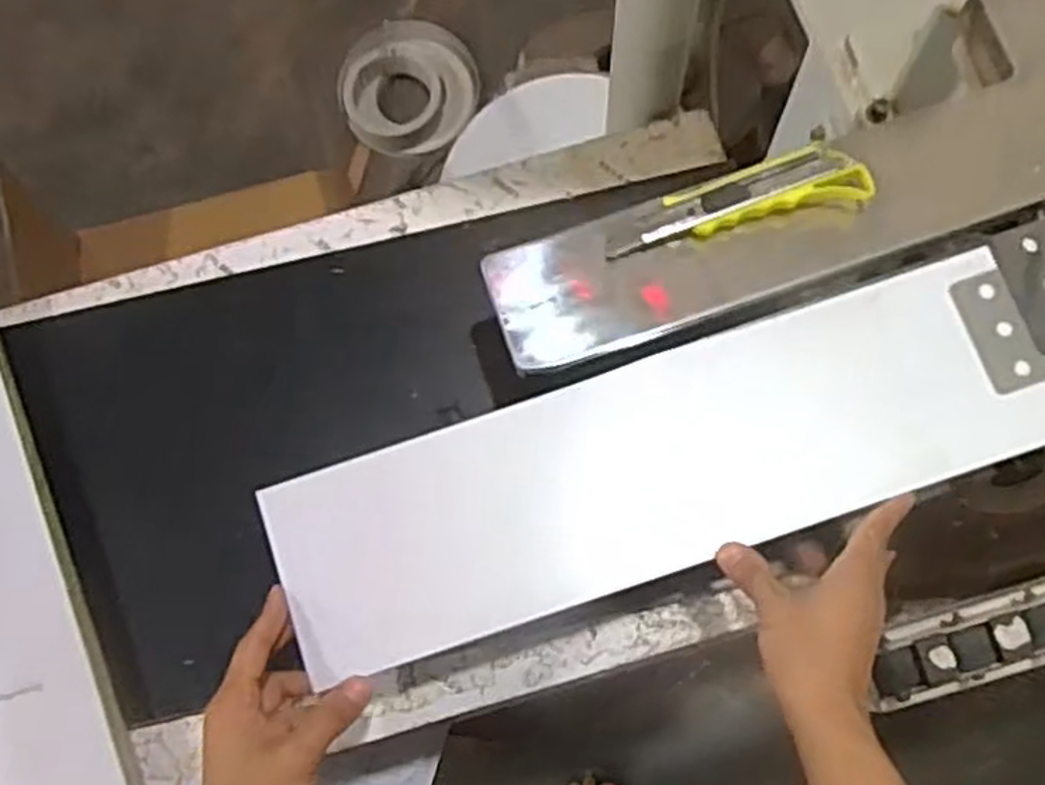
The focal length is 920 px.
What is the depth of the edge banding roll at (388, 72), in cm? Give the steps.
Edges: (336, 87), (480, 87)
Actual size across the line of sight ≈ 26.6 cm
Size in the image = 480 - 336 = 144 px
Distance = focal length × actual size / size in the image = 920 × 26.6 / 144 = 169.9 cm
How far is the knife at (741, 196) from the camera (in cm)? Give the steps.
Edges: (611, 241), (875, 182)
Actual size across the line of sight ≈ 17.9 cm
Size in the image = √((875 - 611)² + (241 - 182)²) = 271 px
Distance = focal length × actual size / size in the image = 920 × 17.9 / 271 = 60.8 cm
